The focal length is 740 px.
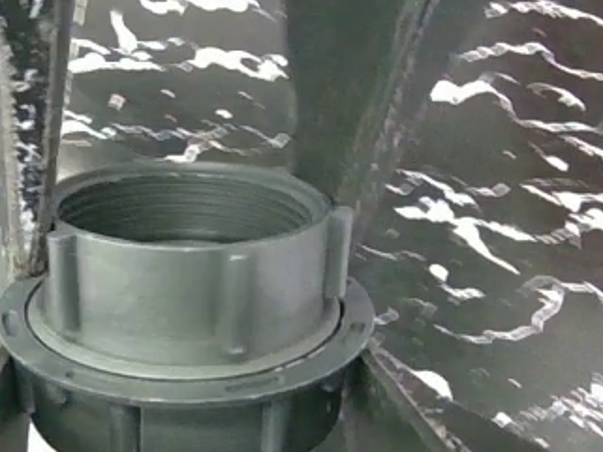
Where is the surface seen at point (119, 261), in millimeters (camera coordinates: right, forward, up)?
(-26, 104, -5)

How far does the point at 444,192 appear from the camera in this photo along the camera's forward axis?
1.264ft

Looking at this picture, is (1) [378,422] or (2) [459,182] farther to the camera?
(2) [459,182]

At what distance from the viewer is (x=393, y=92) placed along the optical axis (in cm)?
12.3

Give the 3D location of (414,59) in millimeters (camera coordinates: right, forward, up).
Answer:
(17, 120, 26)

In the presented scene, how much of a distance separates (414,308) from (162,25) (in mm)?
192

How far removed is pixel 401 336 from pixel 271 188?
0.234 meters

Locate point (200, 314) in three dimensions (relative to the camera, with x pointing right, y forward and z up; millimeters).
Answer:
(-15, 106, -13)

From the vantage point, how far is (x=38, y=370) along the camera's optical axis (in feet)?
0.354

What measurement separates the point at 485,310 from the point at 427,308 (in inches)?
1.16

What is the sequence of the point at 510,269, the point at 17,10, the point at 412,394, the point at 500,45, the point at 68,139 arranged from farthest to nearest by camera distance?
the point at 500,45 → the point at 510,269 → the point at 68,139 → the point at 412,394 → the point at 17,10

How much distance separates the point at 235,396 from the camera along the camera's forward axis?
10.6cm

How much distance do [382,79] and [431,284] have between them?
25.8 cm

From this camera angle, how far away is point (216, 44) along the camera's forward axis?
1.255 feet

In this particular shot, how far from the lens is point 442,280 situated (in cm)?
37.2

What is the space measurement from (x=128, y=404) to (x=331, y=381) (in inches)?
1.33

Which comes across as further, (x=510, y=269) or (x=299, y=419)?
(x=510, y=269)

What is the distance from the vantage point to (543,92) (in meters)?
0.412

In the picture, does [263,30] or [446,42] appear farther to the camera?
[263,30]

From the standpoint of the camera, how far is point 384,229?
37.3 cm

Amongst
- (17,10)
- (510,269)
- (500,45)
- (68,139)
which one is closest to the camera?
(17,10)

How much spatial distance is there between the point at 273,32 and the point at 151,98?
74 millimetres

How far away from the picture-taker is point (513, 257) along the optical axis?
38.3 centimetres
